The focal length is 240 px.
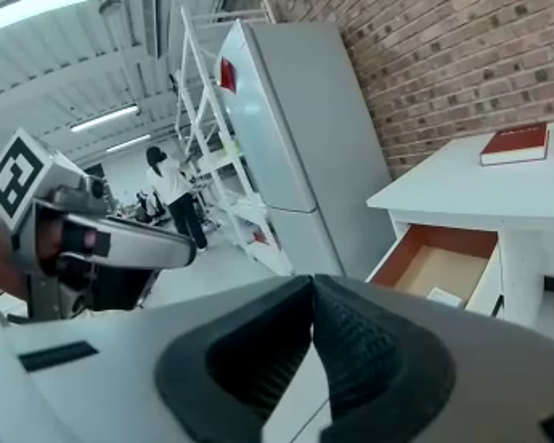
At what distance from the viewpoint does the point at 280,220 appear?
4.401ft

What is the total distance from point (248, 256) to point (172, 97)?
148.83 inches

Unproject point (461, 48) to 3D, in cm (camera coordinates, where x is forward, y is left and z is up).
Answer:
(59.6, -69.6, 63.0)

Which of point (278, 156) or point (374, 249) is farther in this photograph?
point (374, 249)

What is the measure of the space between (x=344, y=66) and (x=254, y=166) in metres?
0.71

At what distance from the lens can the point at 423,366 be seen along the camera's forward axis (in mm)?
49

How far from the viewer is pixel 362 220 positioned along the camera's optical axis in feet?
3.72

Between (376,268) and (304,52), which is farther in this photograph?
(304,52)

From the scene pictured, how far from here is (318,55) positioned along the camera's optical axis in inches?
37.20

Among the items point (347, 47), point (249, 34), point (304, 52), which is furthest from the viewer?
point (347, 47)

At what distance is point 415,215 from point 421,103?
2.143 ft

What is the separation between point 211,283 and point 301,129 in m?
2.16

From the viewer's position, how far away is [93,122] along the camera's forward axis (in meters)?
3.77

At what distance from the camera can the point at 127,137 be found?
14.519 ft

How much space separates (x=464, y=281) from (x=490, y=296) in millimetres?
105

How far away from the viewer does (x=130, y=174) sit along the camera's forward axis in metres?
4.67

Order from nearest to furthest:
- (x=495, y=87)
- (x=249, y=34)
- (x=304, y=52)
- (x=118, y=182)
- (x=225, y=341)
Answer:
1. (x=225, y=341)
2. (x=495, y=87)
3. (x=249, y=34)
4. (x=304, y=52)
5. (x=118, y=182)

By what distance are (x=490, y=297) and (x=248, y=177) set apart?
4.187ft

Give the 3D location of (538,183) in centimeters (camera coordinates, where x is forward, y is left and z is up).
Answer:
(31.0, -50.5, 4.2)

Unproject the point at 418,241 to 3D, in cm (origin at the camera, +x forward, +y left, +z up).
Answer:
(71.0, -44.8, -8.1)

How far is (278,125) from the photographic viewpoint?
0.90m

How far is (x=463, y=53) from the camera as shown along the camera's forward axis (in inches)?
23.75

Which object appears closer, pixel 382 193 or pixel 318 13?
pixel 382 193
